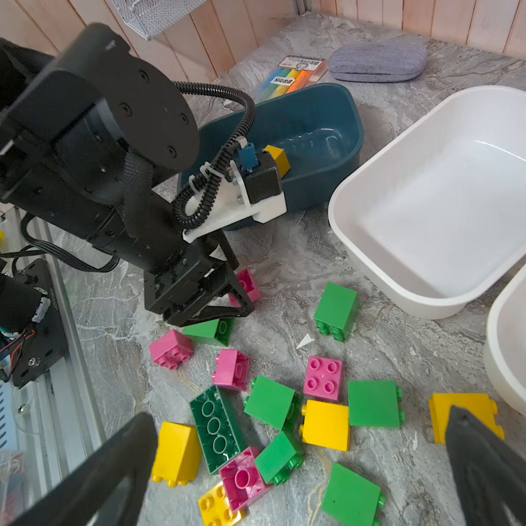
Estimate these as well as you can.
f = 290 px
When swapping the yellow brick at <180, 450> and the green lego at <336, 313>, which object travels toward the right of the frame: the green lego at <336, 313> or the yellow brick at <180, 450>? the yellow brick
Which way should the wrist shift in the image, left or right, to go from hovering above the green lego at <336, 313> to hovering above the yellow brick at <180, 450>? left
